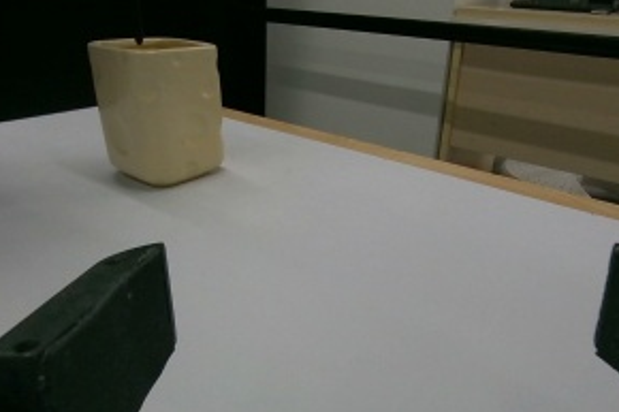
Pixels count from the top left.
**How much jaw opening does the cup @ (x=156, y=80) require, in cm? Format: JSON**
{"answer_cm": 9.9}

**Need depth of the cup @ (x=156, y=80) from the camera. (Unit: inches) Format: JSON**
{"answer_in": 13.7}

